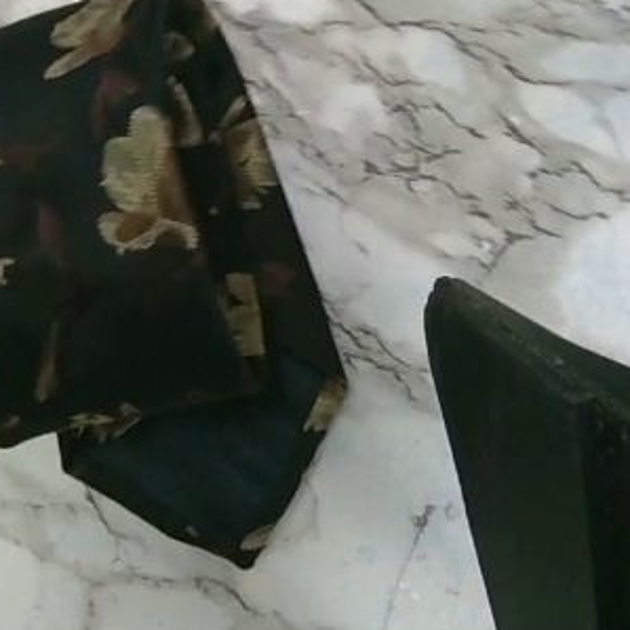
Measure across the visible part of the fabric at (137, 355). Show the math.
Real size ≈ 14.3 cm
Opposite edges: (20, 21), (204, 546)
Size in the image = √((204 − 20)² + (546 − 21)²) = 556 px
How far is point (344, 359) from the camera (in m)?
0.224
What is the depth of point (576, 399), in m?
0.088
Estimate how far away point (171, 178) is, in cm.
16.4
